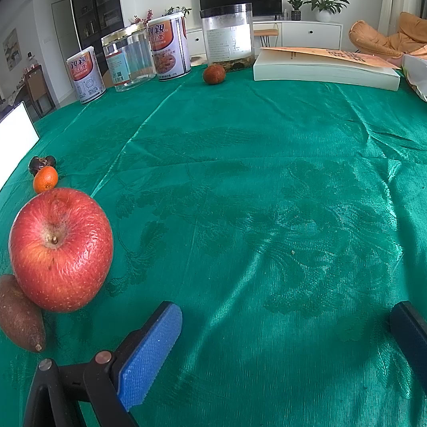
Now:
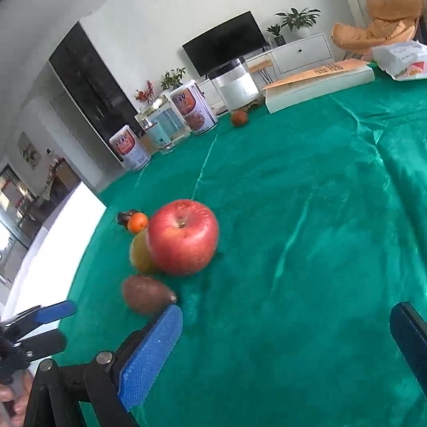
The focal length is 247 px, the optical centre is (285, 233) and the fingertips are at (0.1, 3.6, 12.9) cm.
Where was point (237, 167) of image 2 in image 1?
[186, 139]
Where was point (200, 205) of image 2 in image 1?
[91, 205]
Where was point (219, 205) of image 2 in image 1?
[136, 194]
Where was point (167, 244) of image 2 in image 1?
[26, 273]
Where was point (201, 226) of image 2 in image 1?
[79, 253]
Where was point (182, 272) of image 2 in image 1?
[54, 312]
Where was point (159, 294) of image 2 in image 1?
[24, 330]
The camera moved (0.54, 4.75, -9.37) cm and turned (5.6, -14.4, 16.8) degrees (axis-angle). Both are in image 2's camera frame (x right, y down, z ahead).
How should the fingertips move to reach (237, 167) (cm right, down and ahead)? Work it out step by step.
Same point in image 1: (186, 139)
Lens distortion: large, but it has little effect on this depth
Without the rotation = (186, 139) rotated by (-5.6, 14.4, -16.8) degrees = (237, 192)
Disparity in y = 192 - 167 = 25 px
Pixels from centre = 192 - 233 = -41 px
Depth = (focal length · move down - pixels from centre · move ahead) / disparity = (247 · 4.75 - (-41) · (-9.37)) / 25 = (1173.25 - 384.17) / 25 = 789.08 / 25 = 31.6 cm
Right of the camera ≈ -6.3 cm
Down from the camera ≈ -8.8 cm
From the fingertips = (right, down, depth) - fingertips = (-6.3, -8.8, 31.6) - (0.1, 3.6, 12.9) = (-6.4, -12.4, 18.7) cm
Is that point where the fingertips would close? no
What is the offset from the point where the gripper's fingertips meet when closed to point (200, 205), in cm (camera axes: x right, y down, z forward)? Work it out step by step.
Same point in image 1: (91, 205)
Lens distortion: too large to triangulate
Depth ≈ 21.2 cm
Right of the camera ≈ -7.6 cm
Down from the camera ≈ -2.6 cm
From the fingertips = (right, down, depth) - fingertips = (-7.6, -2.6, 21.2) - (0.1, 3.6, 12.9) = (-7.7, -6.2, 8.3) cm
Is that point where the fingertips would close? no
